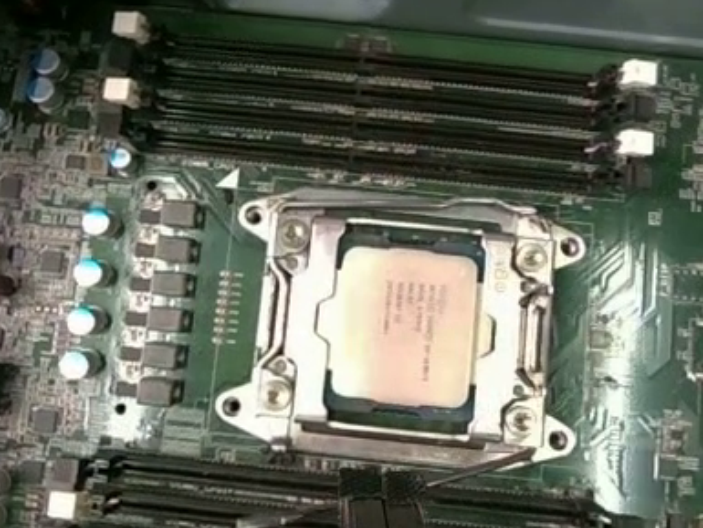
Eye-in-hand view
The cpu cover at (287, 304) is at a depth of 8.2 in.
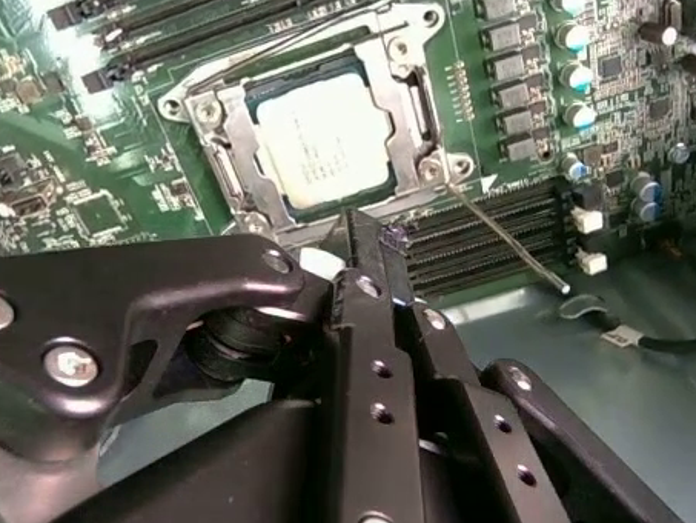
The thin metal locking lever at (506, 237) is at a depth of 9.5 in.
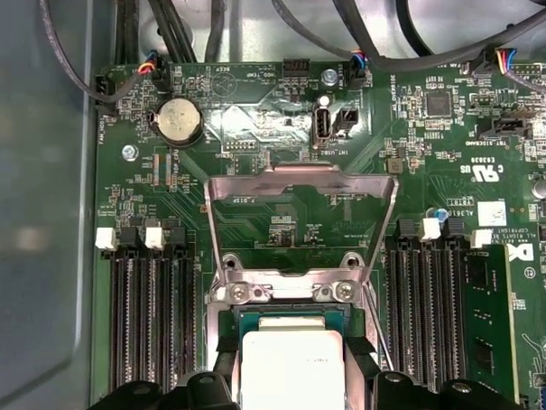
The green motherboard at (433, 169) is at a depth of 6.6 in.
